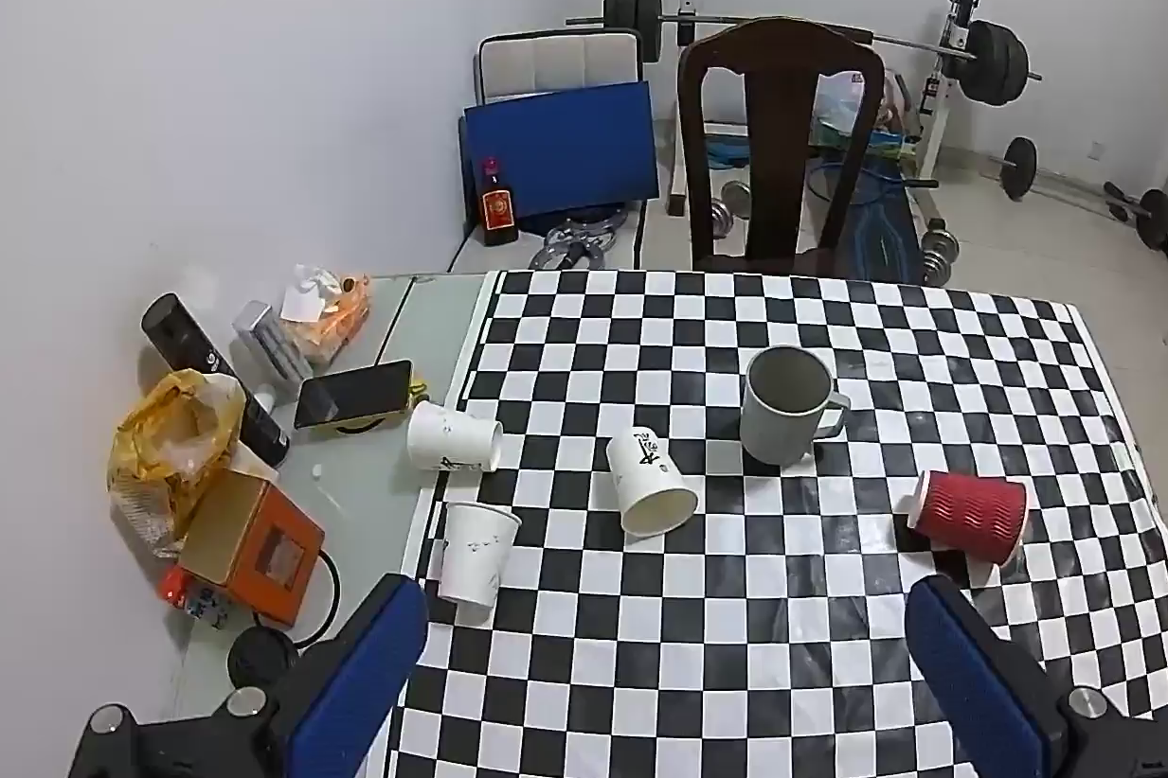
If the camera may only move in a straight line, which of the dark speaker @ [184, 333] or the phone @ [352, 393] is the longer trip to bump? the phone
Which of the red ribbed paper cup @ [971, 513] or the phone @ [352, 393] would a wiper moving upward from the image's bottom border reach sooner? the red ribbed paper cup
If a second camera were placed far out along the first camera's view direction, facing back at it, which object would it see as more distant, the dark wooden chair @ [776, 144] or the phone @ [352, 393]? the phone
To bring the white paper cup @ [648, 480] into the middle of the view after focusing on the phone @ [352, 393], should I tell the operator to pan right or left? right
